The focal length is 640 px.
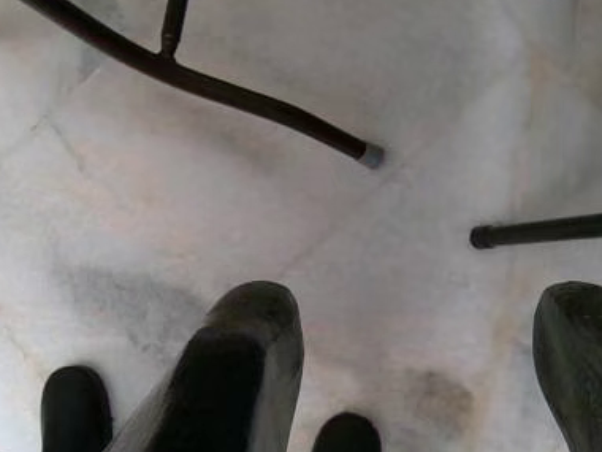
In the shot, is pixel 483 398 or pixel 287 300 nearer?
pixel 287 300

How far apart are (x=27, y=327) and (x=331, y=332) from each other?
0.329 m

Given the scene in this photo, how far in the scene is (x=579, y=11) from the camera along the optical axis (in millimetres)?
724

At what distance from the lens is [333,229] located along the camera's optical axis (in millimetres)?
694

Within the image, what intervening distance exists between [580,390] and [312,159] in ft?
2.091

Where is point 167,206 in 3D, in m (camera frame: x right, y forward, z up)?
(-0.146, 0.714, 0.019)

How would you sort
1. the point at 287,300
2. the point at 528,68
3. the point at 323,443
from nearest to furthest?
1. the point at 287,300
2. the point at 323,443
3. the point at 528,68

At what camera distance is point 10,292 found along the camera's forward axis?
0.713m

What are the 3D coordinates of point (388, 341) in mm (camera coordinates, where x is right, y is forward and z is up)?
(92, 664, -122)

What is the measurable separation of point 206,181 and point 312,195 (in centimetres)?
11.8

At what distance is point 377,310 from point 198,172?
9.73 inches

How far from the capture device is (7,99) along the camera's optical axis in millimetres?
762

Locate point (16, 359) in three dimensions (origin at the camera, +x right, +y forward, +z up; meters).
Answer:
(-0.305, 0.697, -0.144)

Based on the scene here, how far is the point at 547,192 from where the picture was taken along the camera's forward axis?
68.1 centimetres

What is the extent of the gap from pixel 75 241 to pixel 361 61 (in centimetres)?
37.5

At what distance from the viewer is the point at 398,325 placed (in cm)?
66.6

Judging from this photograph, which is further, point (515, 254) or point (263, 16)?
point (263, 16)

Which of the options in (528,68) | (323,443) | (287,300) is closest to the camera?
(287,300)

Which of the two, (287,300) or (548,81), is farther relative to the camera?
(548,81)

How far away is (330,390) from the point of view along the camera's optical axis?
66.0 centimetres

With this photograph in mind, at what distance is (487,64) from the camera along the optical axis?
0.719 meters

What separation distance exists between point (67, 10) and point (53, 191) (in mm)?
259

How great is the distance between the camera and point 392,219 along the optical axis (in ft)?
2.263
